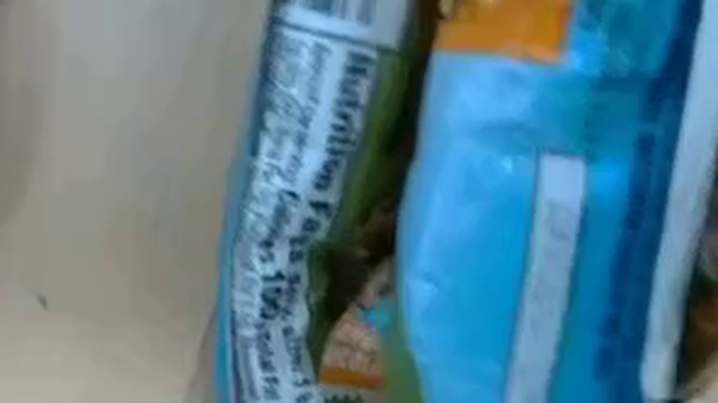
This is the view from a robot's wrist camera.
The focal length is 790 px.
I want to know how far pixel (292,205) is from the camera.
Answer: 9.7 cm
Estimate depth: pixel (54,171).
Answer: 12.8 cm
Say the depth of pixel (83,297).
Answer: 13.2 cm
